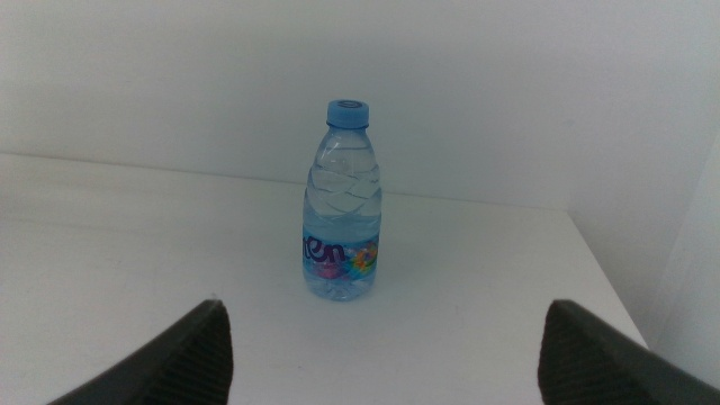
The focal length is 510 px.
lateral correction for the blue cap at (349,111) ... 1.6 centimeters left.
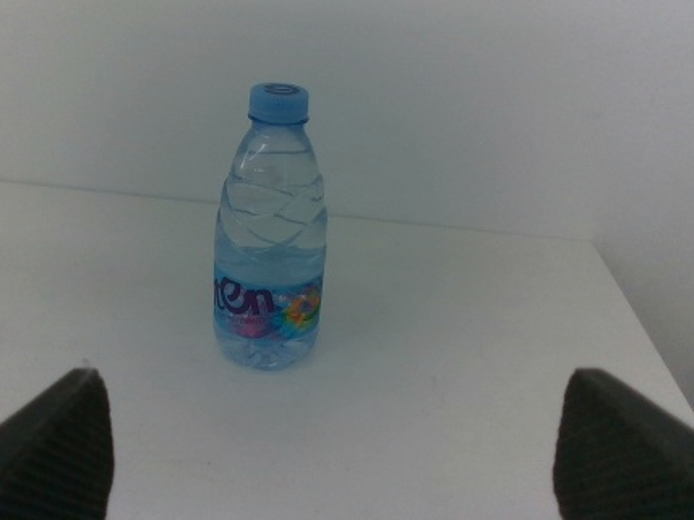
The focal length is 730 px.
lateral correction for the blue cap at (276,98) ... 1.8 centimeters left.
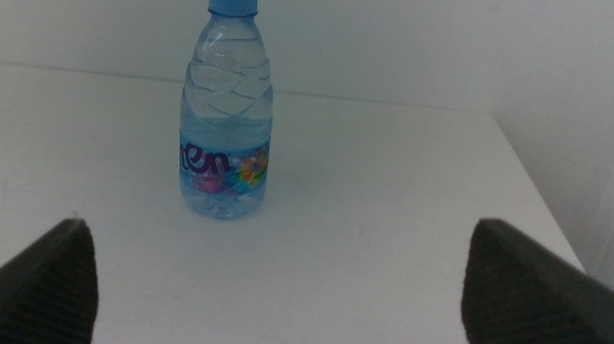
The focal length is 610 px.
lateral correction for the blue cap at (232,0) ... 1.8 centimeters left.
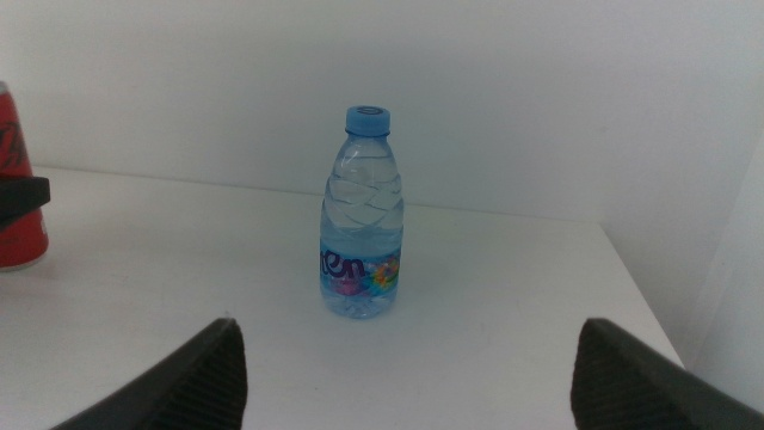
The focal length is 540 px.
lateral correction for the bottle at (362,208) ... 2.2 centimeters left.
